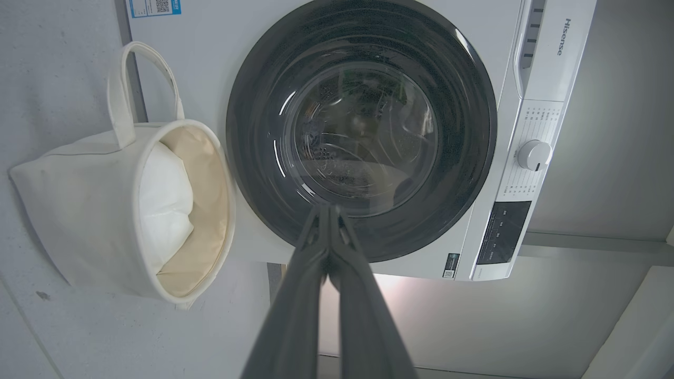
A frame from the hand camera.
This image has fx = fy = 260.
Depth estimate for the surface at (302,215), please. Close to 50.2 cm.
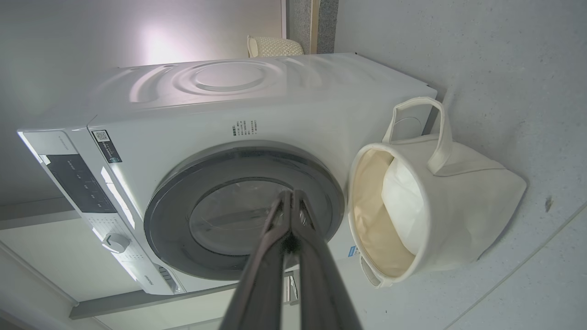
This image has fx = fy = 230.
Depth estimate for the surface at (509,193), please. Close to 34.8 cm.
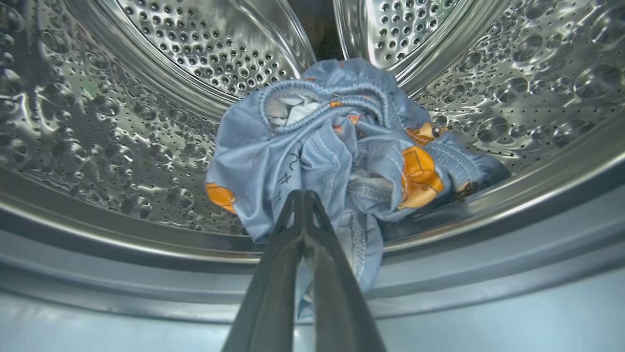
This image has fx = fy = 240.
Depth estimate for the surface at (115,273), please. Close to 13.7 cm.
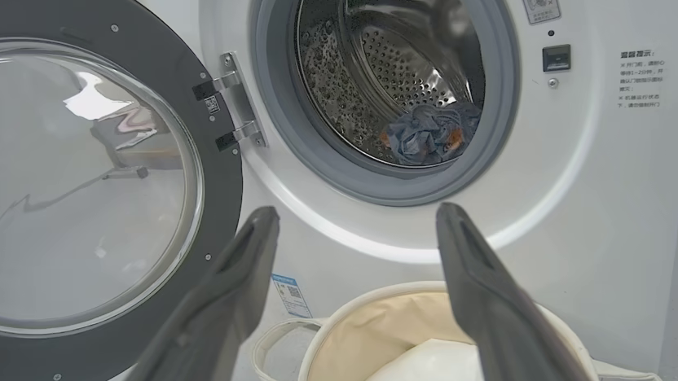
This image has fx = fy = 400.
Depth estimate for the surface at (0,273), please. Close to 39.8 cm.
